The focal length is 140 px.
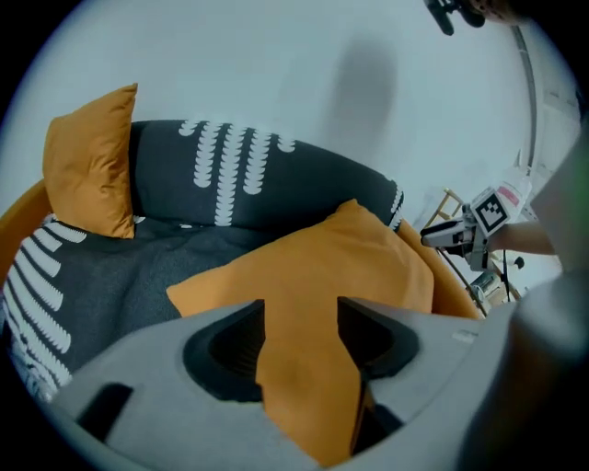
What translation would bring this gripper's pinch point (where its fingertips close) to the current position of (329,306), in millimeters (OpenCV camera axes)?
(33, 46, 61)

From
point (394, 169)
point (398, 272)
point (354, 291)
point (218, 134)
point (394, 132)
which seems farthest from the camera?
point (394, 169)

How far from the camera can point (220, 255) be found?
0.295 meters

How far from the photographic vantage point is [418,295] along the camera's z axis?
0.213m

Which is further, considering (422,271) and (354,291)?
(422,271)

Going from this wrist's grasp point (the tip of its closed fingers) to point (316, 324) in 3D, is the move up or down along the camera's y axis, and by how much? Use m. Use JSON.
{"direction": "down", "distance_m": 0.061}

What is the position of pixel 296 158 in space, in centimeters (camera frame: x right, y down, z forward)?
(-0.4, -19.6, 33.9)

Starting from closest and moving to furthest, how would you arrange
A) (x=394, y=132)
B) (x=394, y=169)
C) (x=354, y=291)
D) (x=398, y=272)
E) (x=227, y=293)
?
(x=227, y=293) < (x=354, y=291) < (x=398, y=272) < (x=394, y=132) < (x=394, y=169)

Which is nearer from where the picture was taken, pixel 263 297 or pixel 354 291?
pixel 263 297

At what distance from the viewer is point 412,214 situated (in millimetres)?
642

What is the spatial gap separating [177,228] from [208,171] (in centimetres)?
19.8

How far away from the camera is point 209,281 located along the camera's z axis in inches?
6.64

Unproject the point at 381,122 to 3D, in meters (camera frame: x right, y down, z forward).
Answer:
(0.271, -0.362, 0.341)

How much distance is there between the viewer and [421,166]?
17.88 inches

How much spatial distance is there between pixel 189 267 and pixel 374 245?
393 millimetres

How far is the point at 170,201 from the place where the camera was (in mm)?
298

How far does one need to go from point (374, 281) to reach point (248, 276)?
0.204m

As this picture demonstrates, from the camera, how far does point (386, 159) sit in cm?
42.8

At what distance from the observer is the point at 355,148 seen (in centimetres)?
39.5

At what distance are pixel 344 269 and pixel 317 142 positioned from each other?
367mm

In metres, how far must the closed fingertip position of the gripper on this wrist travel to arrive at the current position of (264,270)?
0.100

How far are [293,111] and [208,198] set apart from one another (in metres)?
0.328

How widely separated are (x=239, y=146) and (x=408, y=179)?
657mm

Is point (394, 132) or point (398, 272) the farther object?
point (394, 132)

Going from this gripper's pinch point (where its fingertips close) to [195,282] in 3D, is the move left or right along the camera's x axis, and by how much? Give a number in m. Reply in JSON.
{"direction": "left", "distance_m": 0.154}

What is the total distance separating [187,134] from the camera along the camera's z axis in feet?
0.805

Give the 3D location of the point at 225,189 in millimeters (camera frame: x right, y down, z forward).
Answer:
(-187, -114, 325)
